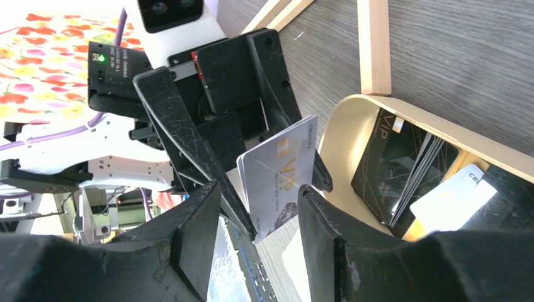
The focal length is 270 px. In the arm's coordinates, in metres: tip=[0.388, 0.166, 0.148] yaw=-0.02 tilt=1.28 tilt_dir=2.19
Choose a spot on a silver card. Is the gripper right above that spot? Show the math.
Silver card: at (277, 179)
Where the gripper would land: (258, 187)
Error right in the picture ≈ -0.005 m (measured in the arm's xy plane; from this camera angle, the point appears right of the landing spot)
Error up in the picture ≈ 0.003 m
Picture right, in the arm's axes = (cos(yaw), sin(yaw)) = (cos(-0.02), sin(-0.02)) = (1.000, -0.020)
Picture up, in the arm's axes = (-sin(yaw), cos(yaw)) = (0.020, 1.000)
Move = error right × picture right + error up × picture up = -0.005 × (1.000, -0.020) + 0.003 × (0.020, 1.000) = (-0.005, 0.003) m
New position = tip + move = (0.388, 0.166) + (-0.005, 0.003) = (0.383, 0.169) m
Length of the move = √((-0.005)² + 0.003²) = 0.006 m
Lined up (within 0.02 m)? 0.006 < 0.02, so yes
